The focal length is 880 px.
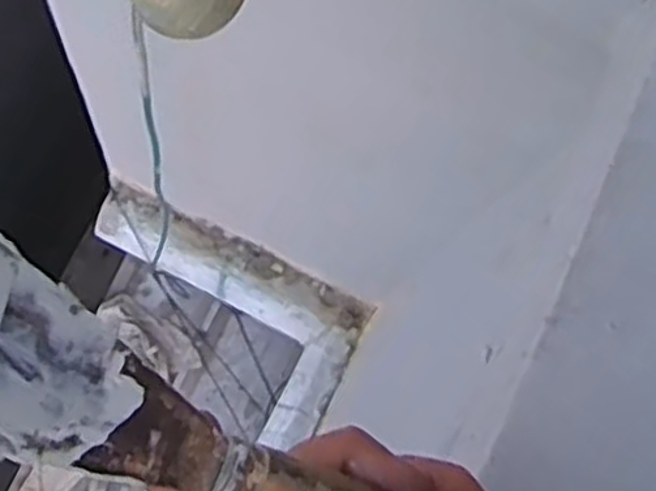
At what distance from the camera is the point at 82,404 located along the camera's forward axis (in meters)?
0.180

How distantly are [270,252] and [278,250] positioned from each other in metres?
0.019

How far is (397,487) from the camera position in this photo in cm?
21.8

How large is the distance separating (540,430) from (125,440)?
0.157 meters

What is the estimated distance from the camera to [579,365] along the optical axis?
303mm

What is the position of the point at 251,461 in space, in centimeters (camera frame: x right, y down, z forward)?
(-1.7, 4.7, 19.2)

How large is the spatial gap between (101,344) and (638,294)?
0.204 meters

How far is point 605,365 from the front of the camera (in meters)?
0.306

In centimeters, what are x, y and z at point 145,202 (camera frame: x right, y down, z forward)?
(-26.3, -6.2, 123.8)

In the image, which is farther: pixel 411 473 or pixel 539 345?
pixel 539 345

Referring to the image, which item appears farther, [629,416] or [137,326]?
[137,326]

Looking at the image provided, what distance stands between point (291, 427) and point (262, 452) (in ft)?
3.256

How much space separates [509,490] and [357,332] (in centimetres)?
95.8

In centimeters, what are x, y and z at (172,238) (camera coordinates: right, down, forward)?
(-21.7, -0.9, 120.4)

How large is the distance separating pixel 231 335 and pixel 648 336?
196.6cm

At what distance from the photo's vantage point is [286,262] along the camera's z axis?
1244 mm

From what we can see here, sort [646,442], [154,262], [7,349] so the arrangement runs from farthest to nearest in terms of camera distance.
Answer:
[154,262] → [646,442] → [7,349]

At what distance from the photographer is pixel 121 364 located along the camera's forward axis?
0.611 ft

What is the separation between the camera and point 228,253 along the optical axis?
4.059ft

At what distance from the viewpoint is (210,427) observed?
0.196 m

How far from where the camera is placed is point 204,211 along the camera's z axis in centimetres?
121.6

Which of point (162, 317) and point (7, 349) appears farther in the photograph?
point (162, 317)

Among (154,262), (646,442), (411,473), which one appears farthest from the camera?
(154,262)
